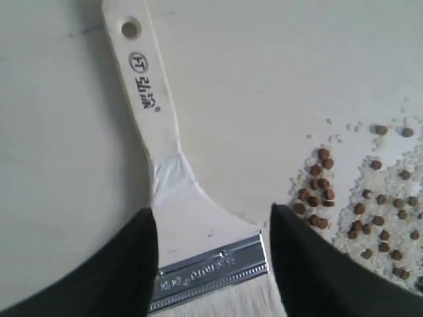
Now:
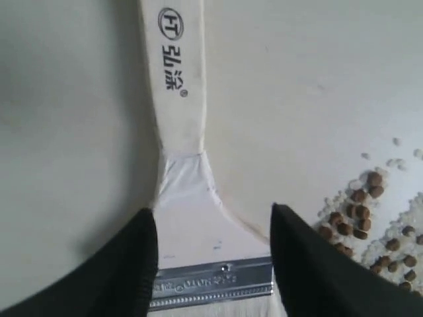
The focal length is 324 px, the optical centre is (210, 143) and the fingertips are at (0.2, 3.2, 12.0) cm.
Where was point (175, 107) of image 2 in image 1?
[153, 121]
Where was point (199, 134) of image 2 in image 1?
[175, 139]
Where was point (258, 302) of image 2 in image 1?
[259, 282]
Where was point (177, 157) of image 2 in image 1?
[162, 160]
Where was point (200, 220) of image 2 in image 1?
[192, 212]
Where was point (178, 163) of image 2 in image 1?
[164, 164]
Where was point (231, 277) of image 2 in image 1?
[230, 261]
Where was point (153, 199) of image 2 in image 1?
[148, 201]
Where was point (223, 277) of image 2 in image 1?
[222, 262]
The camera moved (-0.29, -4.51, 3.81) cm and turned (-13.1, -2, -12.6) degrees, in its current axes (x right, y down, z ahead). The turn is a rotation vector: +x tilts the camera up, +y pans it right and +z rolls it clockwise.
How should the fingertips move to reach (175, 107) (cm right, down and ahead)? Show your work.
Match in image 1: (153, 121)
Lens distortion: small
Without the rotation = (153, 121) rotated by (13.1, 2, 12.6) degrees = (177, 34)
Disparity in y = 34 - 107 = -73 px
Pixels from centre = 34 - 143 = -109 px
Depth = (focal length * move down - pixels from centre * move ahead) / disparity = (324 * (-4.51) - (-109) * 3.81) / (-73) = (-1461.24 - (-415.29)) / (-73) = -1045.95 / (-73) = 14.3 cm
Right of the camera = (x - centre x) * depth / focal length = (175 - 210) * 14.3 / 324 = -1.5 cm
Down from the camera = (y - centre y) * depth / focal length = (107 - 143) * 14.3 / 324 = -1.6 cm
From the fingertips = (right, down, depth) - fingertips = (-1.5, -1.6, 14.3) - (0.2, 3.2, 12.0) = (-1.7, -4.8, 2.3) cm
Is that point where the fingertips would close? no
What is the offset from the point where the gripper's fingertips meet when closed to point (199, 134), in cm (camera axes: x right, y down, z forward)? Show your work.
Match in image 1: (175, 139)
Lens distortion: small
Without the rotation = (175, 139) rotated by (13.1, 2, 12.6) degrees = (195, 57)
Disparity in y = 57 - 134 = -77 px
Pixels from centre = 57 - 143 = -86 px
Depth = (focal length * move down - pixels from centre * move ahead) / disparity = (324 * (-4.51) - (-86) * 3.81) / (-77) = (-1461.24 - (-327.66)) / (-77) = -1133.58 / (-77) = 14.7 cm
Right of the camera = (x - centre x) * depth / focal length = (199 - 210) * 14.7 / 324 = -0.5 cm
Down from the camera = (y - centre y) * depth / focal length = (134 - 143) * 14.7 / 324 = -0.4 cm
From the fingertips = (right, down, depth) - fingertips = (-0.5, -0.4, 14.7) - (0.2, 3.2, 12.0) = (-0.7, -3.6, 2.7) cm
Is that point where the fingertips would close? no
